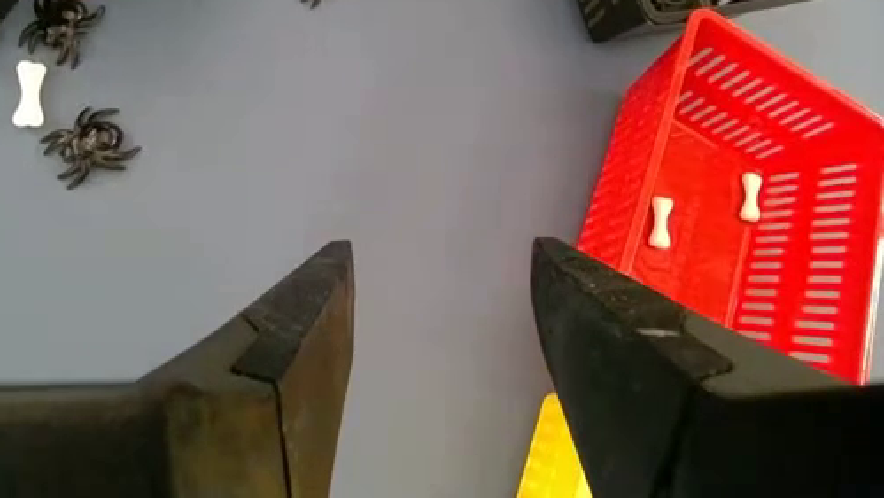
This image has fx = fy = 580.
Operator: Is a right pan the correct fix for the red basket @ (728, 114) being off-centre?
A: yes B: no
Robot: A
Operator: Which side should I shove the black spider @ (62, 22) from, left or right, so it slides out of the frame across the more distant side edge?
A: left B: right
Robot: A
